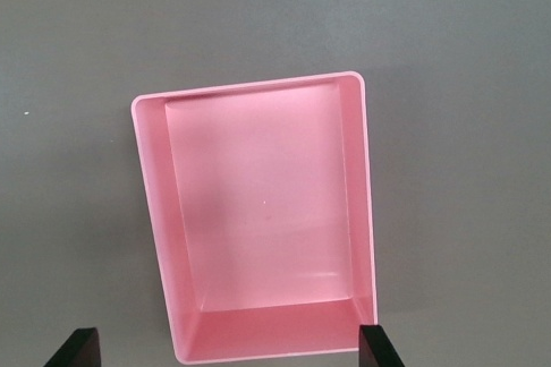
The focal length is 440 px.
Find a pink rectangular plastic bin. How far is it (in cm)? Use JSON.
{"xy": [263, 212], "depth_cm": 58.0}
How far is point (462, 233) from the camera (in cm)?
57.8
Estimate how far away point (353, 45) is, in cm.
52.6
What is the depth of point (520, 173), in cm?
55.6
